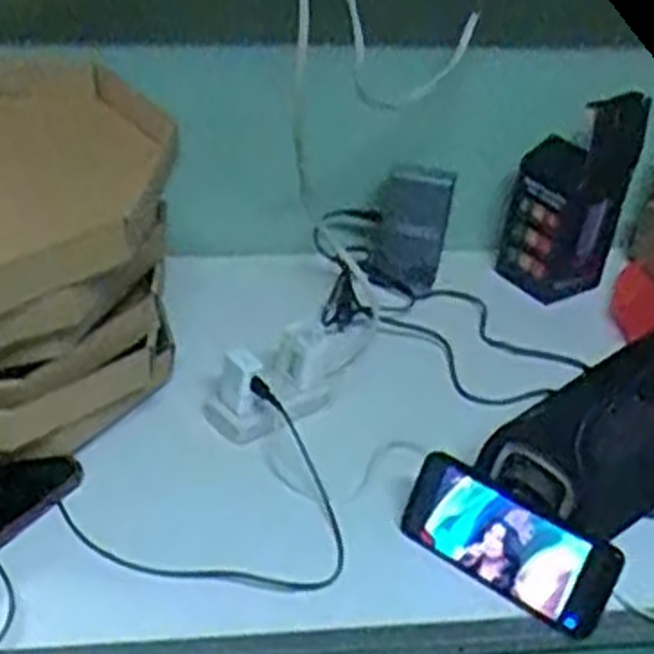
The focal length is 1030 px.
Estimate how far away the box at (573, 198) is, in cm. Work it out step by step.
Edges: (614, 96), (548, 305)
True size ≈ 23.0 cm
Size in the image = √((614 - 548)² + (305 - 96)²) = 219 px
Distance from the camera = focal length · true size / size in the image = 1030 · 23.0 / 219 = 108.2 cm
